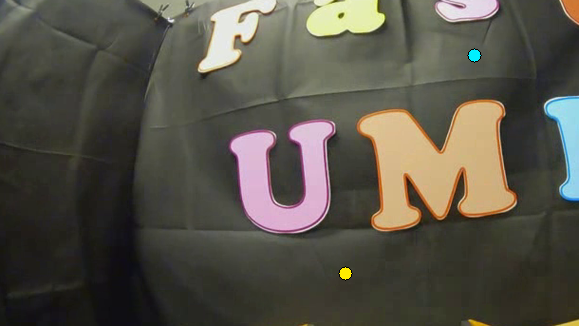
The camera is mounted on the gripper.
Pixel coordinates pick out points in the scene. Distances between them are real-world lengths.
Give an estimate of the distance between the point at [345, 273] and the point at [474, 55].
68.9 centimeters

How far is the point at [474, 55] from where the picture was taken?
60.2 centimeters

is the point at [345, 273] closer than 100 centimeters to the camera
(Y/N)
Y

